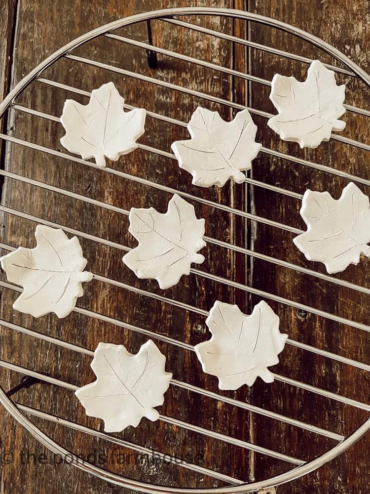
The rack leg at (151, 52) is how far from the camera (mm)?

568

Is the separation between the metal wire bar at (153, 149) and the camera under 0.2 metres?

No.

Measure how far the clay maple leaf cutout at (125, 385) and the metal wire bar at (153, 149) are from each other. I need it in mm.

157

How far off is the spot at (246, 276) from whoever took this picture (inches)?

22.0

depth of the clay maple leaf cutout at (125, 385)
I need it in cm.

44.0

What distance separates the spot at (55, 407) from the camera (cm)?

54.8

